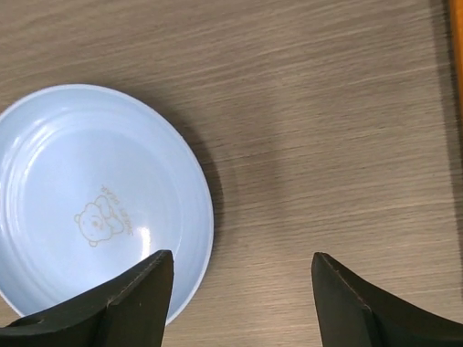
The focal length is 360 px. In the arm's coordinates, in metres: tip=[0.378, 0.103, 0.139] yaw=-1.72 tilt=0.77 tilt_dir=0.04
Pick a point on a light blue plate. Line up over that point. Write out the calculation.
Light blue plate: at (86, 184)
Where the gripper would land: (272, 222)
Error right in the picture ~ -0.147 m
Error up in the picture ~ 0.027 m
Picture right, in the arm's axes = (cos(yaw), sin(yaw)) = (cos(-1.72), sin(-1.72)) = (-0.149, -0.989)
Picture up, in the arm's axes = (-sin(yaw), cos(yaw)) = (0.989, -0.149)
Move = error right * picture right + error up * picture up = -0.147 * (-0.149, -0.989) + 0.027 * (0.989, -0.149) = (0.049, 0.141) m
Target = tip + move = (0.378, 0.103) + (0.049, 0.141) = (0.427, 0.244) m
Length of the move = sqrt(0.049**2 + 0.141**2) = 0.149 m
Lined up before the move (within 0.02 m)? 0.149 >= 0.02, so no
